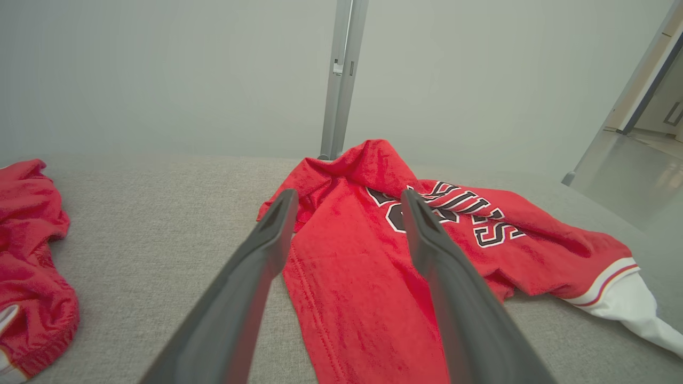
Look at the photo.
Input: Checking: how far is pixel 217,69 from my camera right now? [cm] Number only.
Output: 61.0
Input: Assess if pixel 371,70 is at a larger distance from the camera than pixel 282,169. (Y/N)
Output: Y.
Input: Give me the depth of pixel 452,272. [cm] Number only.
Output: 7.1
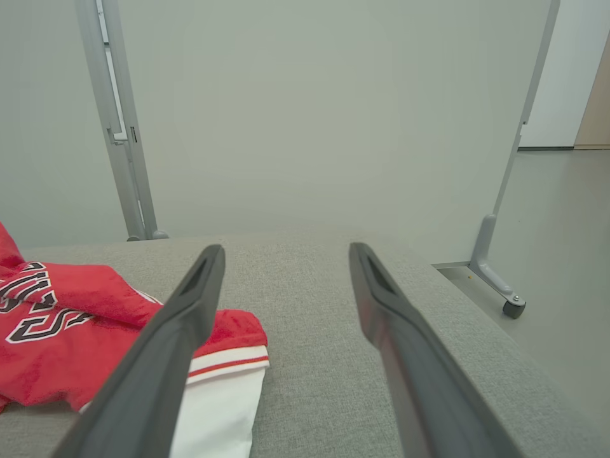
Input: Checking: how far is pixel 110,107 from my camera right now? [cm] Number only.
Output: 63.7
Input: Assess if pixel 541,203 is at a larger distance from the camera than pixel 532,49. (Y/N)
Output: Y.
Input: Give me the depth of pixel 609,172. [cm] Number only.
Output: 239.3
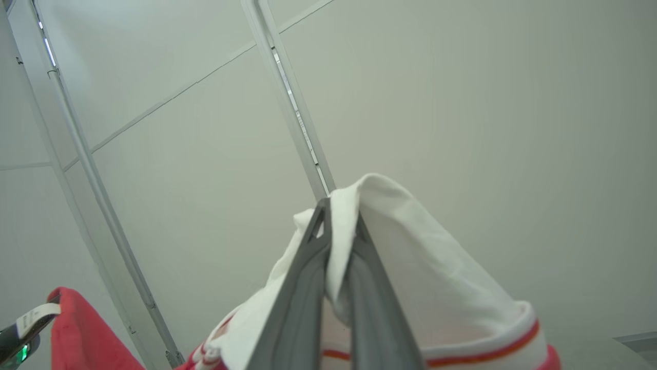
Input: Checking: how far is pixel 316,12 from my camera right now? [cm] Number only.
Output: 57.6
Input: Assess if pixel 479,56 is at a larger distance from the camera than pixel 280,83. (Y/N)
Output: N.
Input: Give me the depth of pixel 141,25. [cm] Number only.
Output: 71.3
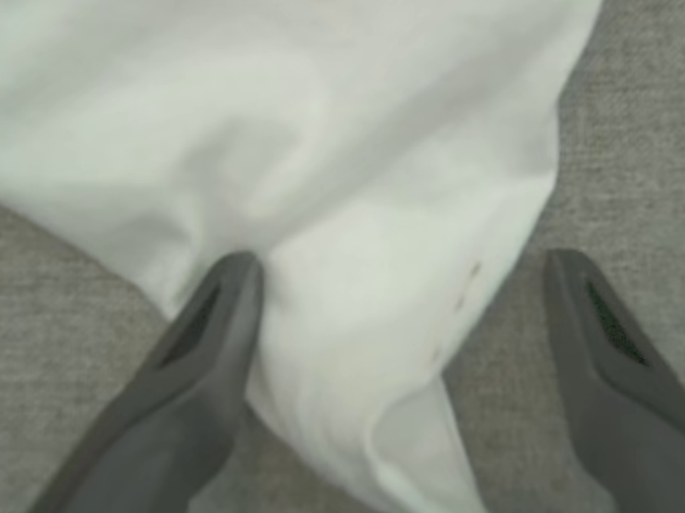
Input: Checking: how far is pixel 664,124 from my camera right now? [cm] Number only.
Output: 9.9
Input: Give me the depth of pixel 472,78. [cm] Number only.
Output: 9.1
